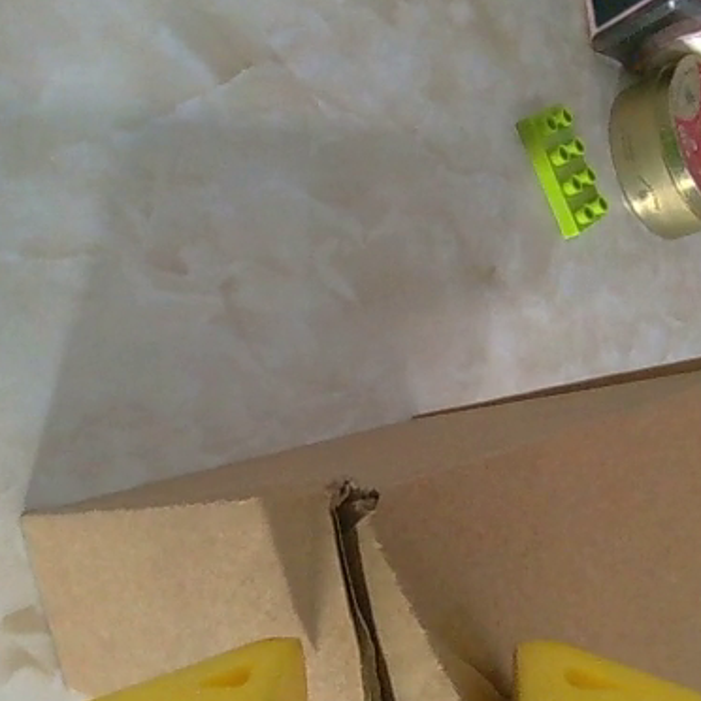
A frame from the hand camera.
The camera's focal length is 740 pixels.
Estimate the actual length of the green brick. 62 mm
